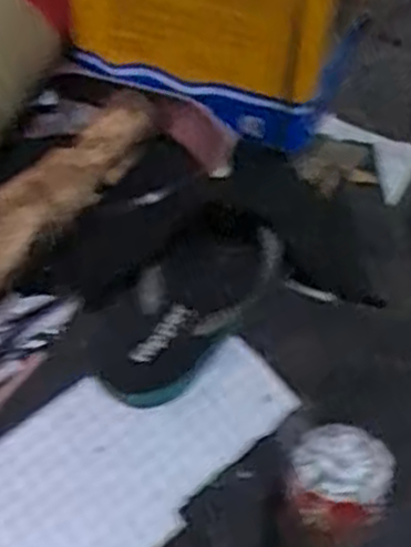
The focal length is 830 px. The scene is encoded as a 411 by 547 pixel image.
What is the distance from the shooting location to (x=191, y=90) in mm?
715

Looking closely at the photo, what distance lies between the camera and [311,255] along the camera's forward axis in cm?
65.3

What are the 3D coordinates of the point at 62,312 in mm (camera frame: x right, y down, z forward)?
(-111, 30, 649)

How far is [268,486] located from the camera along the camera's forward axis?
55.0 cm

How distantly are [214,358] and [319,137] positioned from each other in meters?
0.247

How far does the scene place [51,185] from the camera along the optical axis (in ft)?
2.137

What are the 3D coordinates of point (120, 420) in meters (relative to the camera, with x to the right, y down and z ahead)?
(-0.059, 0.102, 0.584)

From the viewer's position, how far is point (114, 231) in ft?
2.196

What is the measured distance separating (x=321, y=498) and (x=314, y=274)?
28.2 cm

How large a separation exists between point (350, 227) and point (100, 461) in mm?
279

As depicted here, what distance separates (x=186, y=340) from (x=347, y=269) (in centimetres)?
14.2

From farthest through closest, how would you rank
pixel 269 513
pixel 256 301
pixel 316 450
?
pixel 256 301 → pixel 269 513 → pixel 316 450

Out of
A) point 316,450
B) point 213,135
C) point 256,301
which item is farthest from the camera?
point 213,135

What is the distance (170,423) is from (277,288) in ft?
0.432

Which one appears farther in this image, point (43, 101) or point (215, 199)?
point (43, 101)

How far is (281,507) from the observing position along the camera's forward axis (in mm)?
539

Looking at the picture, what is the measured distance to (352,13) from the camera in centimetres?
78.9

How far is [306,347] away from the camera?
2.010ft

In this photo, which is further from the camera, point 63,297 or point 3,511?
point 63,297

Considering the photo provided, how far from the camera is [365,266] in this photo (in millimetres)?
659

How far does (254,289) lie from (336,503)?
265 millimetres

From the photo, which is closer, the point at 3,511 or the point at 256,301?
the point at 3,511

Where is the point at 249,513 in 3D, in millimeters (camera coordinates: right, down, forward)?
(29, 154, 542)
